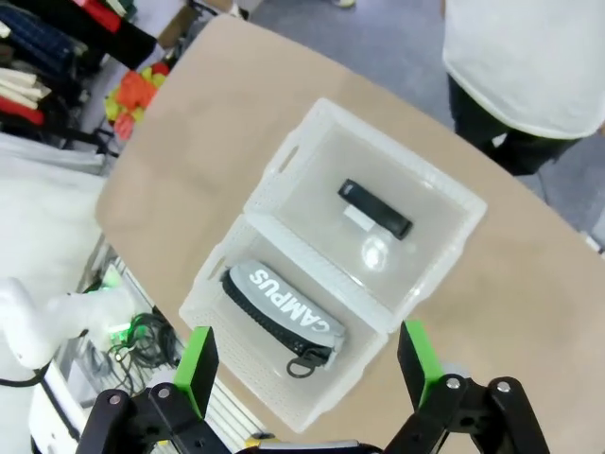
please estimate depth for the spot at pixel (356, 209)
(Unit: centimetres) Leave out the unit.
52.9

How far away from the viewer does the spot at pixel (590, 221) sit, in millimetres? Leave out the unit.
1044

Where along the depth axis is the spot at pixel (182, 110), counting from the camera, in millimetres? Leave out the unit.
679

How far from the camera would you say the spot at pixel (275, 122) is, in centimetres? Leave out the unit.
59.4

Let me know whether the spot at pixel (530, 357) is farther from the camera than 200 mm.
Yes

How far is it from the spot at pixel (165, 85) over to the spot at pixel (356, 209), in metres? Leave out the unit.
0.540

